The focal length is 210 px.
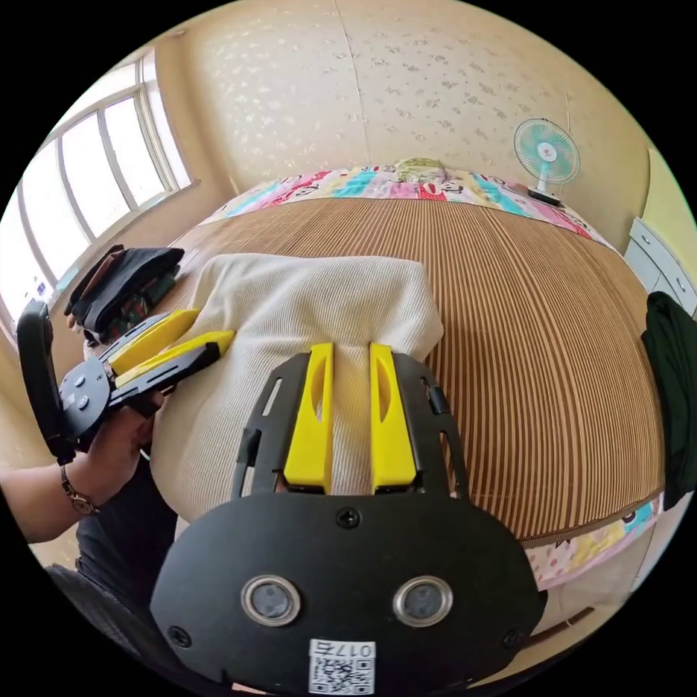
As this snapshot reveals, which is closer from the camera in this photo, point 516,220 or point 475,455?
point 475,455

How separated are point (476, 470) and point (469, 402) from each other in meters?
0.07

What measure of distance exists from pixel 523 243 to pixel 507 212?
9.85 inches

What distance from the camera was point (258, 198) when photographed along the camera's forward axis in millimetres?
928

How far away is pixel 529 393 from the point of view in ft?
0.56

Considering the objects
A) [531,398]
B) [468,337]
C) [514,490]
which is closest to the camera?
[514,490]

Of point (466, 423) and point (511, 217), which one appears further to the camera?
point (511, 217)

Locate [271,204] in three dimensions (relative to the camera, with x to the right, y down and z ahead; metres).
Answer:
(-0.327, -0.618, 0.746)

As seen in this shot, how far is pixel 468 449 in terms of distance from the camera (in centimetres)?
15.1

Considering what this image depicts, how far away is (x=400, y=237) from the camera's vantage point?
0.39 m

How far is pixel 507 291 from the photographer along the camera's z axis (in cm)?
26.6

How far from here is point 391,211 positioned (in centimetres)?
50.2

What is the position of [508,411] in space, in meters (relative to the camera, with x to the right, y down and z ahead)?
(0.157, 0.060, 0.165)

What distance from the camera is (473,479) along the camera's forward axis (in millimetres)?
134

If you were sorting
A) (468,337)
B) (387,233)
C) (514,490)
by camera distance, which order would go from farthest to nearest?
(387,233) > (468,337) > (514,490)

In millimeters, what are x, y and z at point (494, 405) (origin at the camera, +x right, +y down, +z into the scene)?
(144, 54, 172)

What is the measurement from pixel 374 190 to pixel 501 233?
0.51 meters

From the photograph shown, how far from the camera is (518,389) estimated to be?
176mm

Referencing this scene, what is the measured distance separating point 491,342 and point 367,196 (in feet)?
2.16

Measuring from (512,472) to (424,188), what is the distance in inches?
36.04

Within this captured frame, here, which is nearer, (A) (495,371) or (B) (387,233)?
(A) (495,371)

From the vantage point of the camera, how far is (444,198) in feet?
1.85

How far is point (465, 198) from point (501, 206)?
0.432 ft
